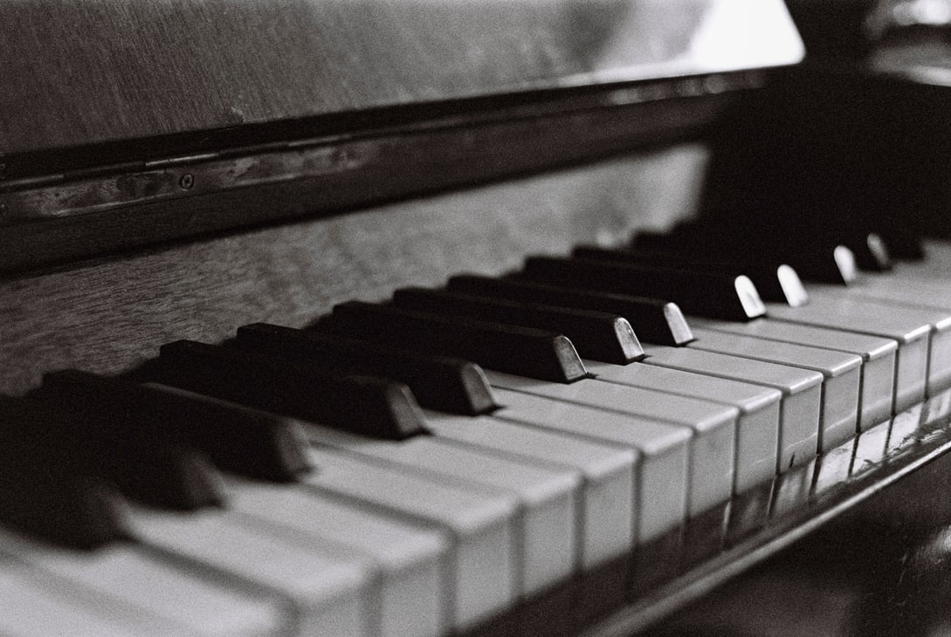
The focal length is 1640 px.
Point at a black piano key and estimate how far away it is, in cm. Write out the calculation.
Position in the image: (185, 423)
Edges: (43, 381), (306, 457)
Size in pixels = sqrt((306 - 43)^2 + (457 - 381)^2) = 274 px
True size: about 6.2 cm
Distance = focal length * true size / size in pixels = 1640 * 6.2 / 274 = 37.1 cm
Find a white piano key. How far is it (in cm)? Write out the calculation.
Position in the image: (495, 475)
Edges: (309, 423), (577, 539)
Size in pixels = sqrt((577 - 309)^2 + (539 - 423)^2) = 292 px
True size: about 6.5 cm
Distance = focal length * true size / size in pixels = 1640 * 6.5 / 292 = 36.5 cm
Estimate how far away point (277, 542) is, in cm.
32.7
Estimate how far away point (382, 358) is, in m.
0.424
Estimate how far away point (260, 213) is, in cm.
46.6
